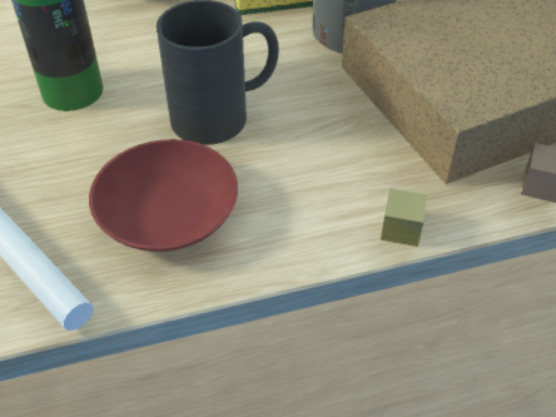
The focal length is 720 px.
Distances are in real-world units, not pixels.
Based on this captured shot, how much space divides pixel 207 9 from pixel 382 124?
0.624 feet

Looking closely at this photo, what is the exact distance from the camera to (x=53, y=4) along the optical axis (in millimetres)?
593

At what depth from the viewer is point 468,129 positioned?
0.571 metres

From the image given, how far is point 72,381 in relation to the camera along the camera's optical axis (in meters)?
1.421

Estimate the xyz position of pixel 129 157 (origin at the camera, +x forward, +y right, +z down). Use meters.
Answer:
(0.601, -0.125, -0.043)

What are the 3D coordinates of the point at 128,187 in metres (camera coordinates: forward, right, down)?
(0.599, -0.126, -0.018)

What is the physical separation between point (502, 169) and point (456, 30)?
13.7 centimetres

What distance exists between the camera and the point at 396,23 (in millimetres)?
667

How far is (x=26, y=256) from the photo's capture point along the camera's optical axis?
1.740 feet

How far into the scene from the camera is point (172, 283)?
0.545 meters

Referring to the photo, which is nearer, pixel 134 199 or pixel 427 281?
pixel 134 199

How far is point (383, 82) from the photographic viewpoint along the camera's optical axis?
65.0 cm

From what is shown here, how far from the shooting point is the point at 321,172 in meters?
0.623

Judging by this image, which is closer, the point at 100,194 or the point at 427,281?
the point at 100,194

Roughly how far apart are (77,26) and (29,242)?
0.662 feet

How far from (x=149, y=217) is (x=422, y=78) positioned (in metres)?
0.259
